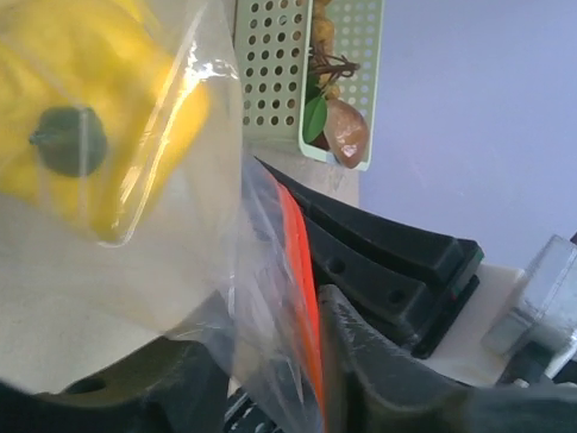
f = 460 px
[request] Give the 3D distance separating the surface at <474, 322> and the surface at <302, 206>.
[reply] 10 cm.
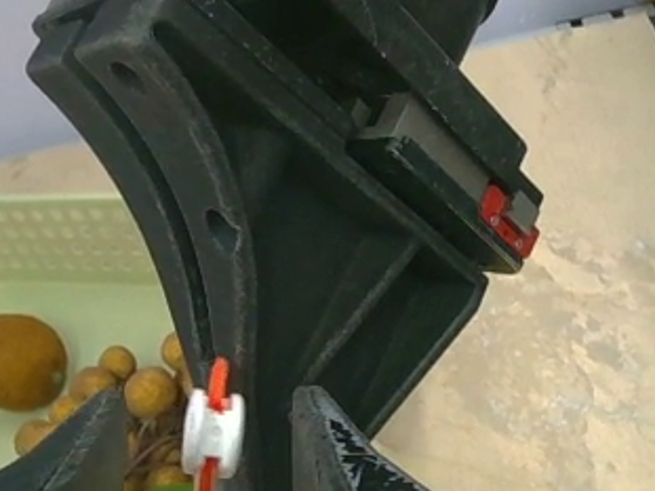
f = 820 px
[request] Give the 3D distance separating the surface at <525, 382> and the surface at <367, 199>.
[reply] 30 cm.
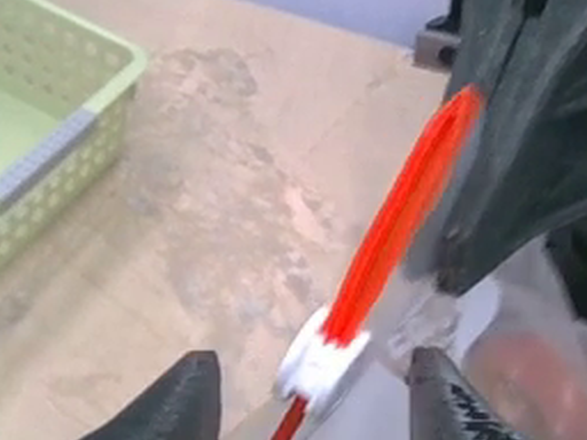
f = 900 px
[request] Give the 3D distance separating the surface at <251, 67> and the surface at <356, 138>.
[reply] 10 cm.
